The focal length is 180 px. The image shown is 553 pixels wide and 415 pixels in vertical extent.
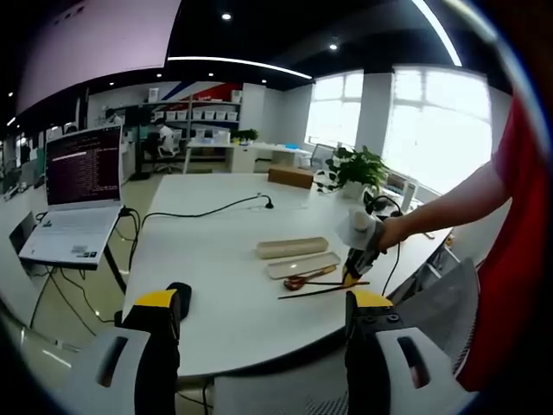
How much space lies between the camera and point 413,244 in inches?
26.94

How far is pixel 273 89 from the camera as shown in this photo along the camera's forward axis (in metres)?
5.43

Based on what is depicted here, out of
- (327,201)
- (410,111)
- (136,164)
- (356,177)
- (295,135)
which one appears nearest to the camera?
(327,201)

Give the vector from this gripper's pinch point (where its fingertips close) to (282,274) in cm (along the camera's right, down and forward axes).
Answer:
(3.2, 12.1, 33.9)

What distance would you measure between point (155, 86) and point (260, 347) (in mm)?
6933

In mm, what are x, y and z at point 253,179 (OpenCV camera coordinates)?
(-125, -208, 1243)

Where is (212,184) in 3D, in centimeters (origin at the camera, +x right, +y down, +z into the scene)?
(-34.9, -14.9, 104.3)

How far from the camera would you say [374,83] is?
7.932ft

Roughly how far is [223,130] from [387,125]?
4773 millimetres

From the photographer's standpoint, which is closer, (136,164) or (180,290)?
(180,290)

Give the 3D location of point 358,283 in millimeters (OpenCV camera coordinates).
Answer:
(244, 208, 446)

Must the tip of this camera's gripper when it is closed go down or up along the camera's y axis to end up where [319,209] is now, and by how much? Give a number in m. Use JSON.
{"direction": "up", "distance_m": 0.050}

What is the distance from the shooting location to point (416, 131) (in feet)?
6.46

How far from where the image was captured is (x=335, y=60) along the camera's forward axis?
9.692ft

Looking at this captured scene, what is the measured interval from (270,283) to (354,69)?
15.113 feet

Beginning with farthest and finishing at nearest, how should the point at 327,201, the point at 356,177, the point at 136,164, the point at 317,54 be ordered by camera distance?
1. the point at 136,164
2. the point at 317,54
3. the point at 356,177
4. the point at 327,201

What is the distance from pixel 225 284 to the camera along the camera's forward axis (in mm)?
406

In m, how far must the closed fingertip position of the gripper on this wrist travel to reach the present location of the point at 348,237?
0.24

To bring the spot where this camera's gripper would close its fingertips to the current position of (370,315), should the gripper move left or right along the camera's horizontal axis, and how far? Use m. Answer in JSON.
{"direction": "right", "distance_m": 0.055}

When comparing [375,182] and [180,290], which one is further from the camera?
[375,182]

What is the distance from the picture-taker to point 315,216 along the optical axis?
0.82 metres

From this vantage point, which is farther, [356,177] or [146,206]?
[146,206]

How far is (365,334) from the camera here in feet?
0.20

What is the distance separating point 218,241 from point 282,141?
587.3cm

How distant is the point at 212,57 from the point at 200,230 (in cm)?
448.1

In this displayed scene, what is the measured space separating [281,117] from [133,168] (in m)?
5.04

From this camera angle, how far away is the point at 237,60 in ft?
10.68
